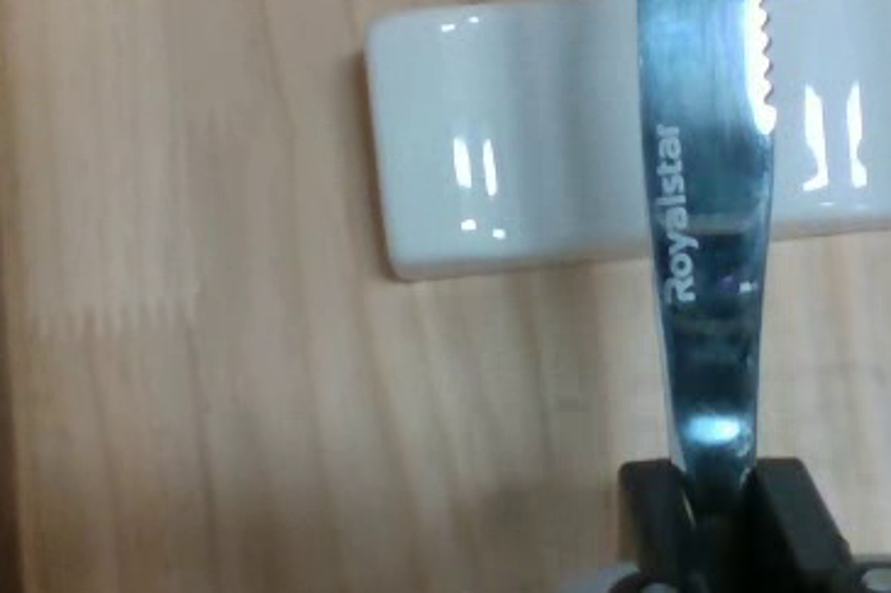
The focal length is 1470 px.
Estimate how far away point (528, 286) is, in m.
0.258
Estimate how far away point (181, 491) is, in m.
0.265
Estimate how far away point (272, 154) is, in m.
0.268
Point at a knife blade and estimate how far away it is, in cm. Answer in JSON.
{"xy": [706, 154], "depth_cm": 18.1}
